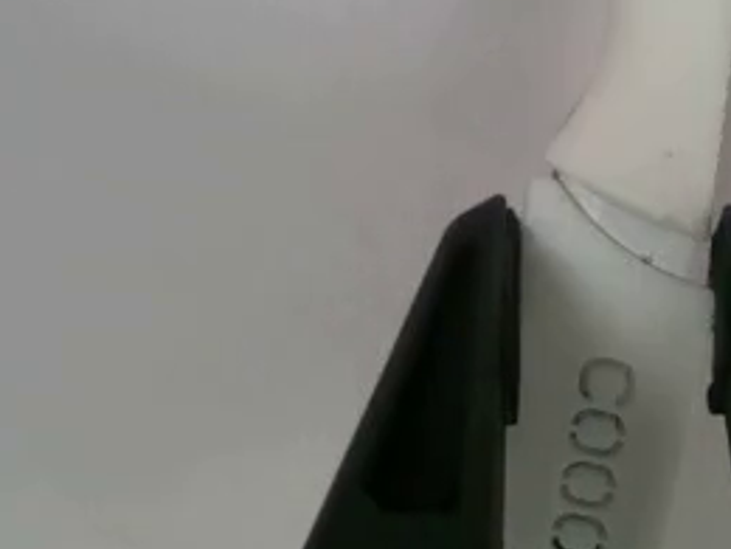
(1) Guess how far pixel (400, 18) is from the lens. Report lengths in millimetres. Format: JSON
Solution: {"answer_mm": 151}
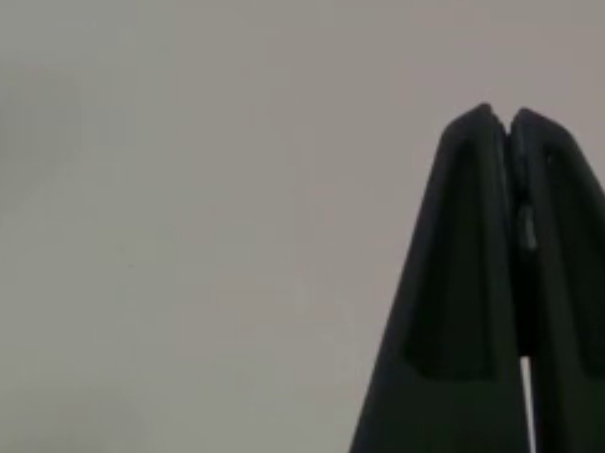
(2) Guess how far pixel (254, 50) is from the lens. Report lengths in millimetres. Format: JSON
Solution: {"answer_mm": 506}
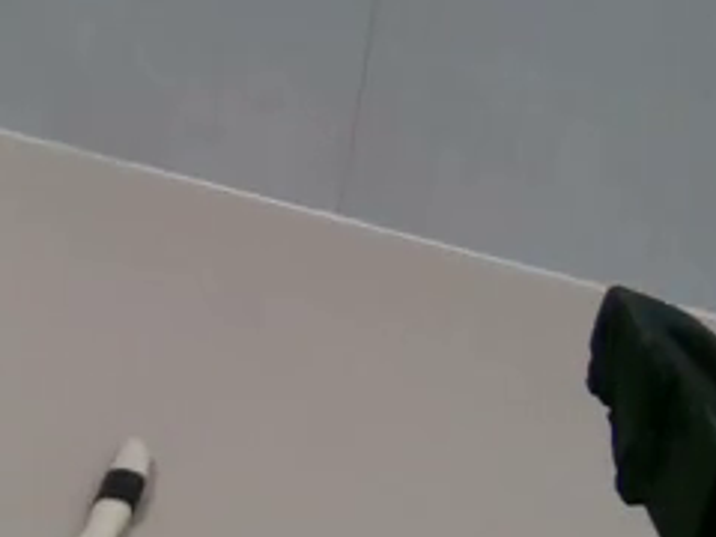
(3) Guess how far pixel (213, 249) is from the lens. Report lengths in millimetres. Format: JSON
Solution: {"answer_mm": 713}
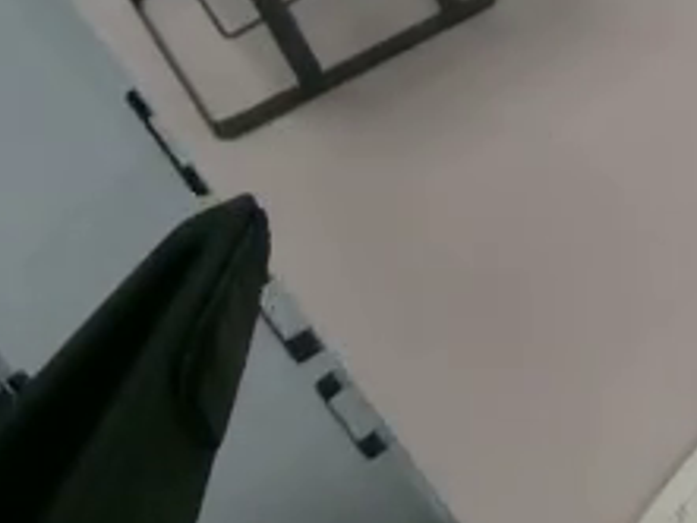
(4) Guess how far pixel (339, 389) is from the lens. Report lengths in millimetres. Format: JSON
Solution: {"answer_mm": 430}
